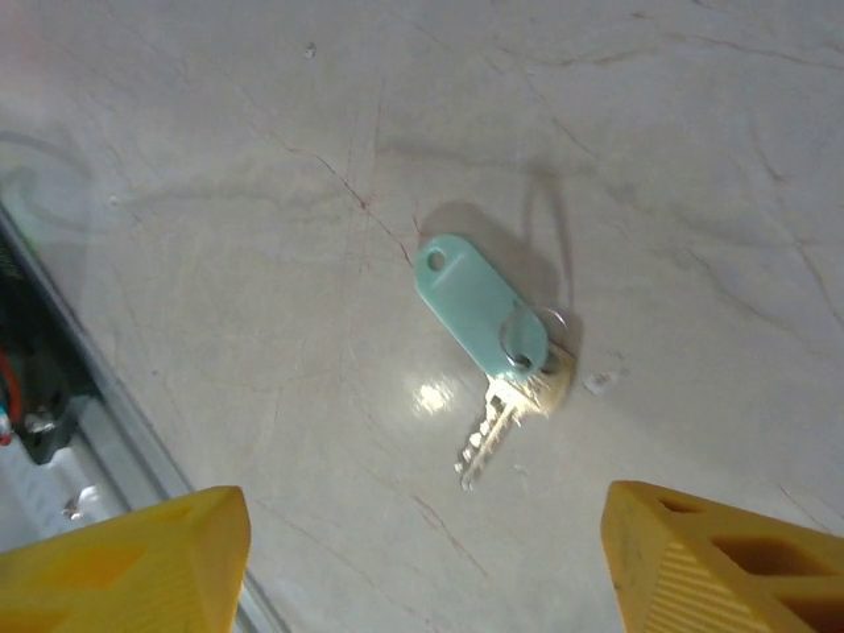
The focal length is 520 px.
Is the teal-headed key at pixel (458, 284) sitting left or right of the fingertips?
right
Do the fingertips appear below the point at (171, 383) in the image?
yes
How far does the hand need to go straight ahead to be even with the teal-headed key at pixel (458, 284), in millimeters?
71 mm
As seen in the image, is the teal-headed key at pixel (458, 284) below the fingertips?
no
